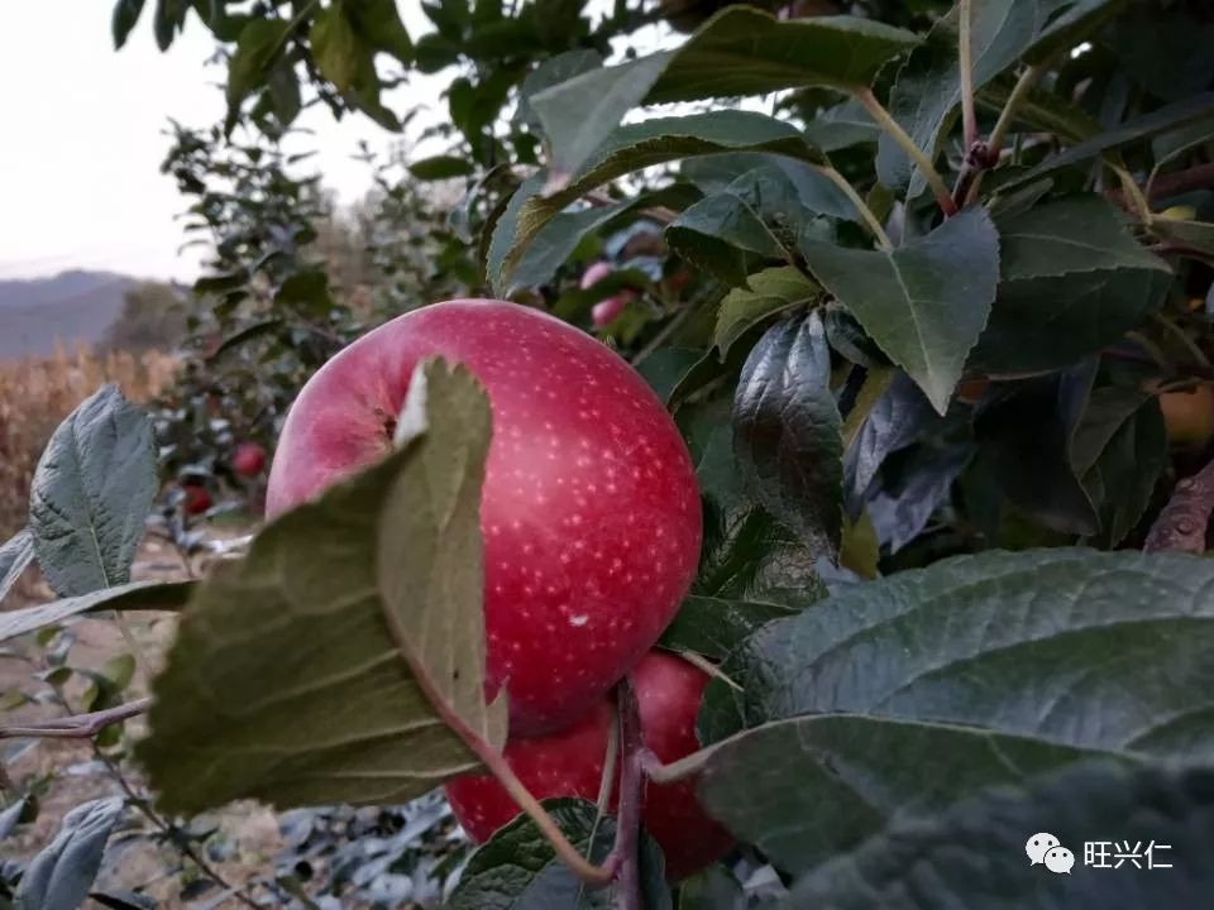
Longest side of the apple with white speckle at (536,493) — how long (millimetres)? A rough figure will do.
80
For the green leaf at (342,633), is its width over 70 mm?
No
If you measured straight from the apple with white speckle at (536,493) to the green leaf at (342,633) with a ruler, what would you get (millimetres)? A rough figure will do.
67
